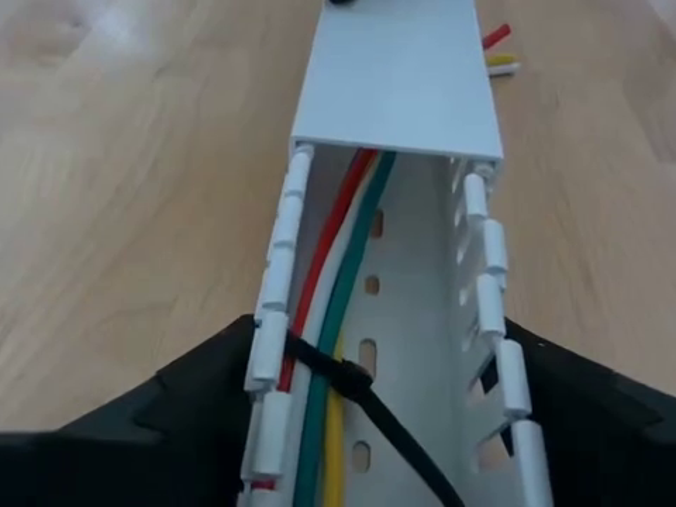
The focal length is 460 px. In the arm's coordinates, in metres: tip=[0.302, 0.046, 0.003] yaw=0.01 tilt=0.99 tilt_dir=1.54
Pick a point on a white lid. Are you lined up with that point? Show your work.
White lid: at (400, 71)
Going straight down, the gripper lands at: (372, 344)
Gap right in the picture ≈ 0.007 m
Gap up in the picture ≈ 0.065 m
Picture right, in the arm's axes = (cos(yaw), sin(yaw)) = (cos(0.01), sin(0.01)) = (1.000, 0.010)
Picture up, in the arm's axes = (-sin(yaw), cos(yaw)) = (-0.010, 1.000)
Move = gap right × picture right + gap up × picture up = 0.007 × (1.000, 0.010) + 0.065 × (-0.010, 1.000) = (0.006, 0.065) m
Goal = tip + move = (0.302, 0.046) + (0.006, 0.065) = (0.308, 0.111) m
Distance to move = √(0.006² + 0.065²) = 0.065 m
Lined up (within 0.02 m)? 0.065 ≥ 0.02, so no
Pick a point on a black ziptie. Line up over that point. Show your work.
Black ziptie: at (337, 379)
Going straight down, the gripper lands at: (372, 344)
Gap right in the picture ≈ -0.009 m
Gap up in the picture ≈ -0.012 m
Picture right, in the arm's axes = (cos(yaw), sin(yaw)) = (cos(0.01), sin(0.01)) = (1.000, 0.010)
Picture up, in the arm's axes = (-sin(yaw), cos(yaw)) = (-0.010, 1.000)
Move = gap right × picture right + gap up × picture up = -0.009 × (1.000, 0.010) + (-0.012) × (-0.010, 1.000) = (-0.009, -0.012) m
Goal = tip + move = (0.302, 0.046) + (-0.009, -0.012) = (0.293, 0.034) m
Distance to move = √((-0.009)² + (-0.012)²) = 0.015 m
Lined up already (within 0.02 m)? 0.015 < 0.02, so yes
